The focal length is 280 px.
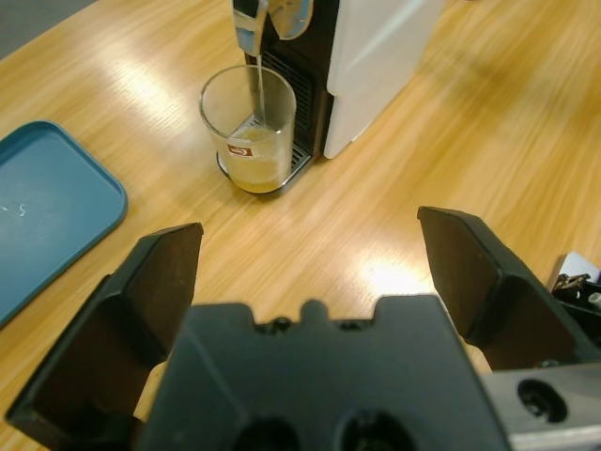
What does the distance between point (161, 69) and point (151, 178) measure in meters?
0.159

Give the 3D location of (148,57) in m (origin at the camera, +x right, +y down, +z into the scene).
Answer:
(-0.203, -0.238, 0.354)

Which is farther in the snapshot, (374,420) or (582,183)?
(582,183)

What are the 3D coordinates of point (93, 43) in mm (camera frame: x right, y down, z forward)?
(-279, -261, 355)

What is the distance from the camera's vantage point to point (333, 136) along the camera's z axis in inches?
10.96

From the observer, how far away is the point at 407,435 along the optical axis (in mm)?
38

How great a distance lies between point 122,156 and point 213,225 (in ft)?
0.435

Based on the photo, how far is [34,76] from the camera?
33.2 cm

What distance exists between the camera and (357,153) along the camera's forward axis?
1.095 ft

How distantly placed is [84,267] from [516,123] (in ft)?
1.762

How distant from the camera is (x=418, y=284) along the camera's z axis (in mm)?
289

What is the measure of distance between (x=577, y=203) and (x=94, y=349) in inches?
18.76

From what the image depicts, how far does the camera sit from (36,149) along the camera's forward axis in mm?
298

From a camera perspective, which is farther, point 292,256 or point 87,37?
point 87,37

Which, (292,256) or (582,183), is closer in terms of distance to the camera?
(292,256)

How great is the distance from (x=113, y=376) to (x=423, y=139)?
376mm

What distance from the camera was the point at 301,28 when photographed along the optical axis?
0.177 m

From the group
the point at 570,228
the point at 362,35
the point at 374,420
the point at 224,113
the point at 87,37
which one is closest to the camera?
the point at 374,420

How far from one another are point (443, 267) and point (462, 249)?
13 millimetres

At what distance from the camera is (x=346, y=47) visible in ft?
0.605

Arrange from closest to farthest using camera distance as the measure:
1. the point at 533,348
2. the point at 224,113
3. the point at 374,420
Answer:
the point at 374,420 < the point at 533,348 < the point at 224,113

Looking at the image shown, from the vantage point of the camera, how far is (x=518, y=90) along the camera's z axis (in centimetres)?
38.9

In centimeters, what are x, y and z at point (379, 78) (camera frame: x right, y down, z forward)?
(7.1, -16.1, 27.1)
